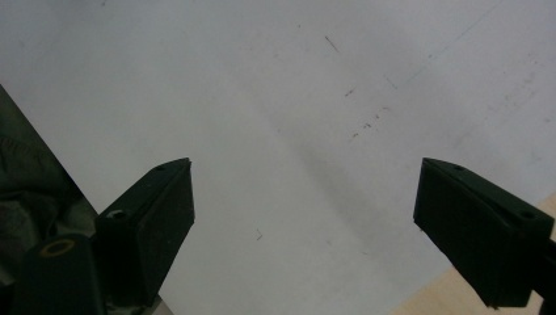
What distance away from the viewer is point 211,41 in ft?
0.75

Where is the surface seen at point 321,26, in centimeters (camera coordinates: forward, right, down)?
(21.6, 3.4, -9.9)

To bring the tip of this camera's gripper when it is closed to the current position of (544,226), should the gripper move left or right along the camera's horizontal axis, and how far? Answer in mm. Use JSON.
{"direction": "right", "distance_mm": 48}

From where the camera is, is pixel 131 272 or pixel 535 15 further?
pixel 535 15

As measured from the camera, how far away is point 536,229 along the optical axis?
6.0cm

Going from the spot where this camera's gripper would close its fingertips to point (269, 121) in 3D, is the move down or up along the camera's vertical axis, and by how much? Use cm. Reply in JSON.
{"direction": "up", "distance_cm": 3.4}

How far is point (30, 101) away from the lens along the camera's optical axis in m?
0.25

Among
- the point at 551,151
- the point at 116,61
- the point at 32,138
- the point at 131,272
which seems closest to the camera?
the point at 131,272

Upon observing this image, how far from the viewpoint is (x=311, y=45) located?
217mm

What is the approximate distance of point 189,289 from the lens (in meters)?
0.23

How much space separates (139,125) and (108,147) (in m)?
0.04

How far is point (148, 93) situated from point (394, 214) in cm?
21.7

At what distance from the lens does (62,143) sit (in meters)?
0.25

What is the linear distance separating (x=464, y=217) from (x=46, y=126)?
313 mm

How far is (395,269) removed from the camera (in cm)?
20.9

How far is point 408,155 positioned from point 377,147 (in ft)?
0.07

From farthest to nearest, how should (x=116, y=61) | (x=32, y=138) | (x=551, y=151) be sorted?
(x=32, y=138)
(x=116, y=61)
(x=551, y=151)

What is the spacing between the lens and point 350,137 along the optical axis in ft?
0.70

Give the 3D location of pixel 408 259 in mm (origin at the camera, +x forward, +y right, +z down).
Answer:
(208, 96, 75)

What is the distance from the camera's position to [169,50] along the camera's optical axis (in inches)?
9.20

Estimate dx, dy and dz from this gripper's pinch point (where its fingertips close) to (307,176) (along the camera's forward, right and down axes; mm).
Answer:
(105, 14, 8)

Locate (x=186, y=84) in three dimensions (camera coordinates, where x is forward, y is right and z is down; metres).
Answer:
(0.232, -0.074, -0.059)

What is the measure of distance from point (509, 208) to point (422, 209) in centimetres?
3.1

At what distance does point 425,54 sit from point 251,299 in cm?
22.8

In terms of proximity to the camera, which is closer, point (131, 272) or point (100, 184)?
point (131, 272)

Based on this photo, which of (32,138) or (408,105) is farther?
(32,138)

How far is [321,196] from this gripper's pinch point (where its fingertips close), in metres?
0.11
